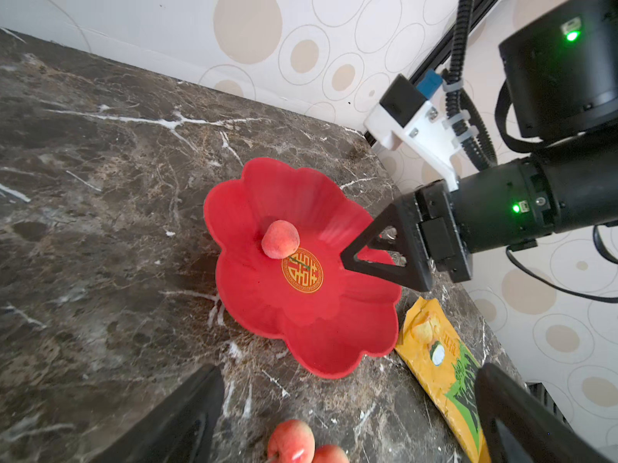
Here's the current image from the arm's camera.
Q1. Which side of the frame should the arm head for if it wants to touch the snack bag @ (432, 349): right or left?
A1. right

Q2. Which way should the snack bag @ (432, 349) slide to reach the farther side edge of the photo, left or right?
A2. left

